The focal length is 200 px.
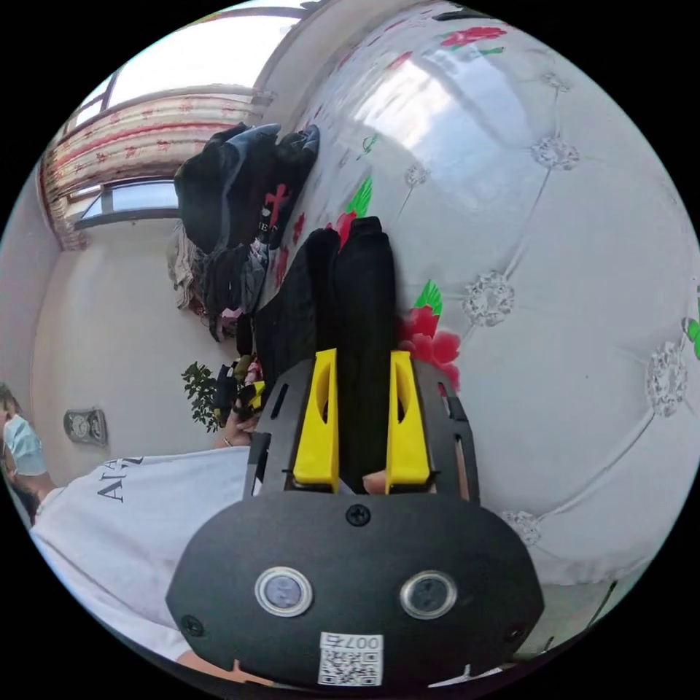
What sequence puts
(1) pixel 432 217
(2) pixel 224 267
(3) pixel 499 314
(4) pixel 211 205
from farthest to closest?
(2) pixel 224 267
(4) pixel 211 205
(1) pixel 432 217
(3) pixel 499 314

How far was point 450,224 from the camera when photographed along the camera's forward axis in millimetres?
141

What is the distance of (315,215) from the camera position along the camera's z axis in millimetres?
407

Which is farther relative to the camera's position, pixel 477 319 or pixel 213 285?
pixel 213 285

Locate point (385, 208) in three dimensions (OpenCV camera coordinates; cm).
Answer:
(4.1, -17.8, 20.9)

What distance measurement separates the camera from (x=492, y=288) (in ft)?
0.393

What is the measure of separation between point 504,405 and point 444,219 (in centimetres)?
15.7

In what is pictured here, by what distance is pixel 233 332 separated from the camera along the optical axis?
1671mm

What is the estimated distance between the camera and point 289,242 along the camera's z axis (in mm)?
595

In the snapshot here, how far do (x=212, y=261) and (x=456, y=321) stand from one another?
3.424 feet

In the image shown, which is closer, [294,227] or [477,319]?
[477,319]

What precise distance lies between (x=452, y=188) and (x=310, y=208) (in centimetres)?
42.7

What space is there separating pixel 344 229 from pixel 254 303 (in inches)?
39.63

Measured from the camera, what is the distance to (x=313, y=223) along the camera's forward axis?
1.360ft

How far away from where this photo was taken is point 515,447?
10.4 cm

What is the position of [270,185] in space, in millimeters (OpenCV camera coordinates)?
(-263, -550, 494)

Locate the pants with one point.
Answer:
(350, 306)

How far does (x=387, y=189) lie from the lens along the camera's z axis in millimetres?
202
